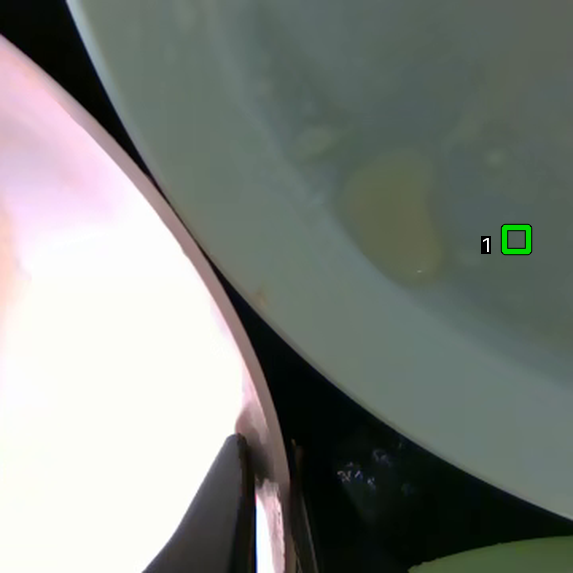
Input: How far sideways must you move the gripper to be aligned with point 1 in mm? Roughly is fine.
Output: Close to 40 millimetres to the right.
